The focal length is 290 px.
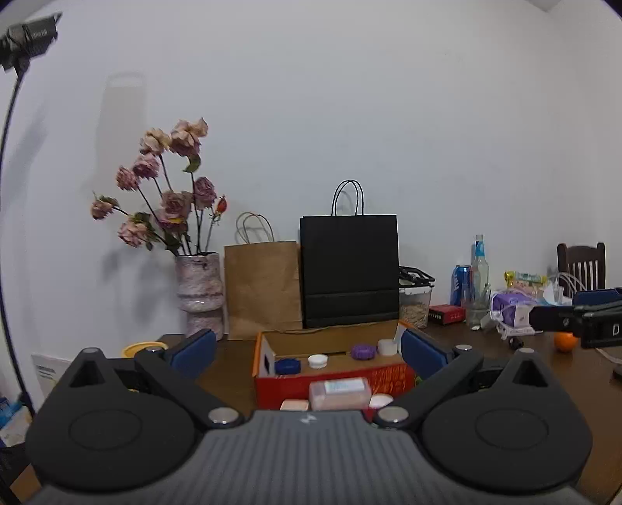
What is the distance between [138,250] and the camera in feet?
2.606

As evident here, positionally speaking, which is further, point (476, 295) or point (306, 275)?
point (476, 295)

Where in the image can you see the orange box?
[331,373]

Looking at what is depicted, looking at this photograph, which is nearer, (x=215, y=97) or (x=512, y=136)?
(x=215, y=97)

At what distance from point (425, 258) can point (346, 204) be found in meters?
0.305

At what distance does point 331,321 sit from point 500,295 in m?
0.507

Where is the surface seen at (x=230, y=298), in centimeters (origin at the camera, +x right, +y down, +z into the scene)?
(-22.1, 10.9, 78.4)

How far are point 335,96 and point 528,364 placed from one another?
918 mm

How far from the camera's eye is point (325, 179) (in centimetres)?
82.6

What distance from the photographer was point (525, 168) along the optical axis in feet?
2.895

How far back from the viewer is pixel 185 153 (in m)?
0.513

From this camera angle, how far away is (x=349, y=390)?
372 millimetres

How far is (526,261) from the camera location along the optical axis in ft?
2.985

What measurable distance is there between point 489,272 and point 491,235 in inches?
5.26

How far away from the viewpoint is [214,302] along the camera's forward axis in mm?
723

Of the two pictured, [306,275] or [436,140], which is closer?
[306,275]

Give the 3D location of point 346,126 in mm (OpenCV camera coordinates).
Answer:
(111, -409, 819)

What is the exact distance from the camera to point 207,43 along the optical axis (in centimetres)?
75.6
